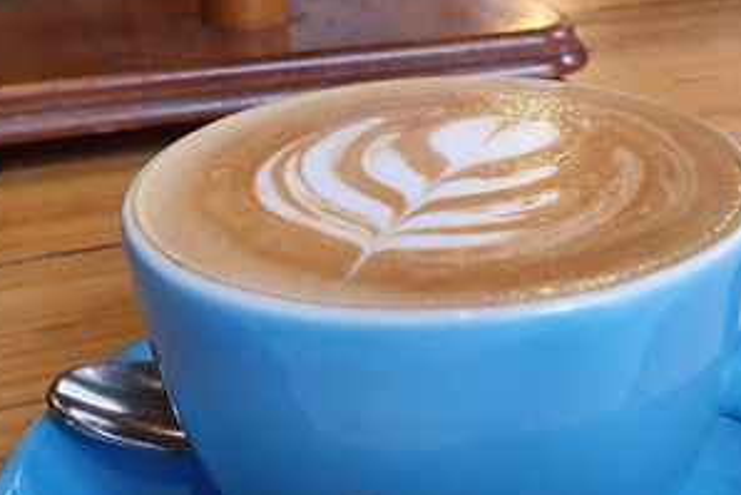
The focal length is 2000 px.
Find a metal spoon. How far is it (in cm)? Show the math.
Location: (118, 406)
Edge pixels: (50, 384), (182, 431)
Apparent size = √((182 - 50)² + (431 - 384)²) = 140 px
Actual size ≈ 2.3 cm
Distance from the camera = focal length · actual size / apparent size = 2000 · 2.3 / 140 = 32.9 cm
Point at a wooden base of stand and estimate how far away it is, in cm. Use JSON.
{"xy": [157, 46], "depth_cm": 49.2}
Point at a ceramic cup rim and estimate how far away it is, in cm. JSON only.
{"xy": [456, 312], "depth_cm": 28.5}
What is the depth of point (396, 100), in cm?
35.8
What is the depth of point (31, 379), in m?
0.377
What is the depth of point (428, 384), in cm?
29.0
